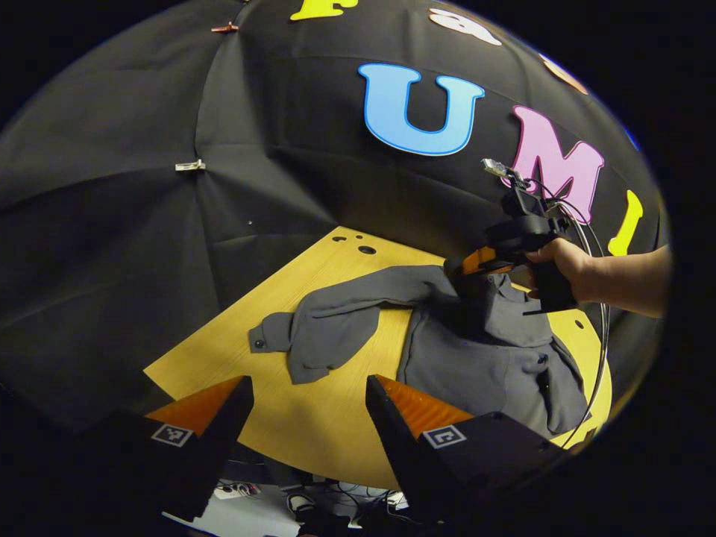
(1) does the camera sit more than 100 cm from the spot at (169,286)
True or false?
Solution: false
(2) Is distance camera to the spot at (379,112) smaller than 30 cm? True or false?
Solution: false
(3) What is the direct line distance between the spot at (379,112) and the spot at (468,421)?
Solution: about 70.0 cm
